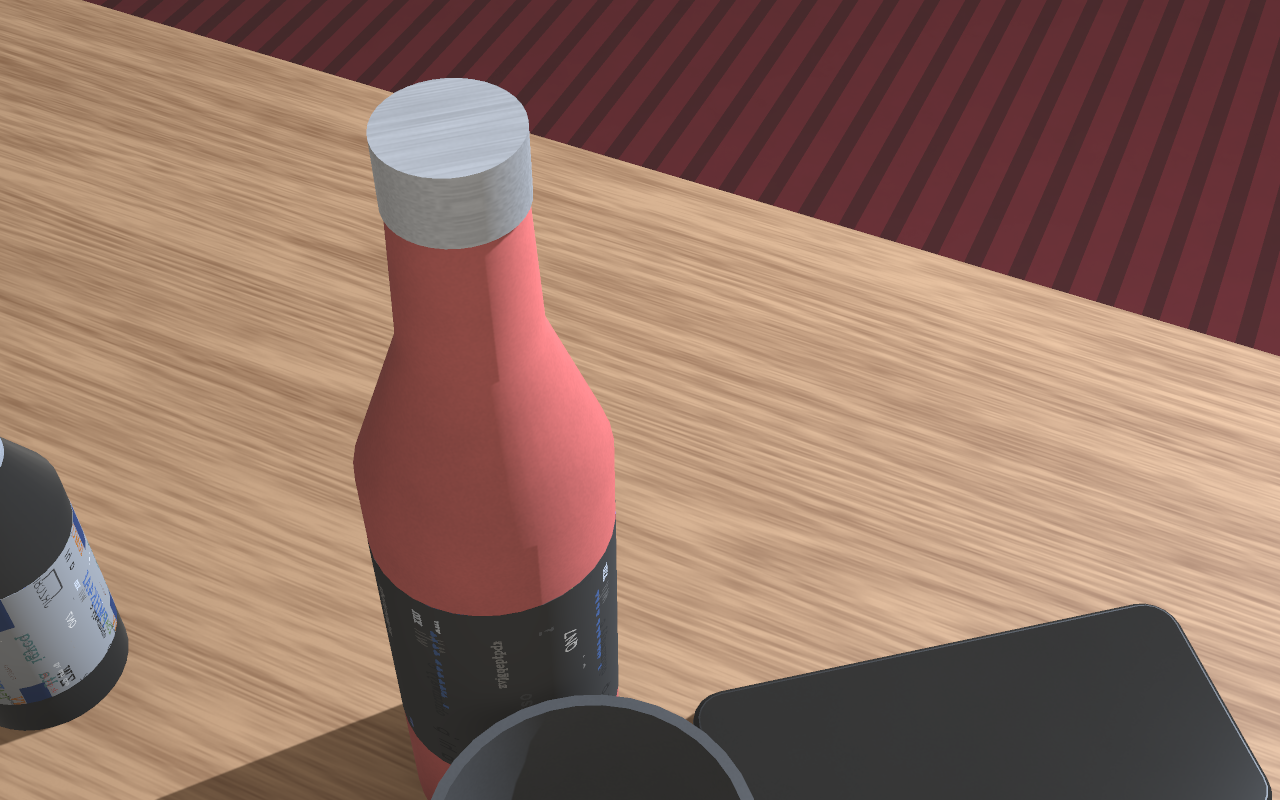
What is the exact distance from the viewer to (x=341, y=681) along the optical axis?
47.3cm

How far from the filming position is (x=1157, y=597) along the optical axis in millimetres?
494

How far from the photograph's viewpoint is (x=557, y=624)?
0.363 meters

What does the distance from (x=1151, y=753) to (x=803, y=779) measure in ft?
0.335

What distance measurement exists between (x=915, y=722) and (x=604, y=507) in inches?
6.04

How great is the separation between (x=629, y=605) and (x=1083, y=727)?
14.3 centimetres

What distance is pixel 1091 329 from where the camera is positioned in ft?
1.888

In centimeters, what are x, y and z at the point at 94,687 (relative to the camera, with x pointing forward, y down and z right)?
(46.2, 8.6, -16.4)

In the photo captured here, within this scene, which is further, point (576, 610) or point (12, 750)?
point (12, 750)

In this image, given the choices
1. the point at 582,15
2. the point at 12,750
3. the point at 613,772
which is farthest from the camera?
the point at 582,15

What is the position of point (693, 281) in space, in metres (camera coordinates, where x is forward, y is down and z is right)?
(0.593, -0.046, 0.021)

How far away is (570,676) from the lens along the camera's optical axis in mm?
382

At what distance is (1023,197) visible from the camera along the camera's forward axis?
1.968 meters

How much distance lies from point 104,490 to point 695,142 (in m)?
1.584

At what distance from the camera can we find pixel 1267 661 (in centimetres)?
47.8

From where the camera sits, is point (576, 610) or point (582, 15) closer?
point (576, 610)

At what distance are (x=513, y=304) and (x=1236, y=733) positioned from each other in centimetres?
27.5

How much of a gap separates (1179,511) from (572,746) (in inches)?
9.51

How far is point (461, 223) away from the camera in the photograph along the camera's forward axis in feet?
0.931

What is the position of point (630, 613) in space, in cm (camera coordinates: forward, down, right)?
(49.0, 6.8, -0.3)

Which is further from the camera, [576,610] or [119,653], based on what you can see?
[119,653]

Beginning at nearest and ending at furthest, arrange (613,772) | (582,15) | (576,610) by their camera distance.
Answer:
(576,610) → (613,772) → (582,15)

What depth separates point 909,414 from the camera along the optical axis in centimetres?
54.7
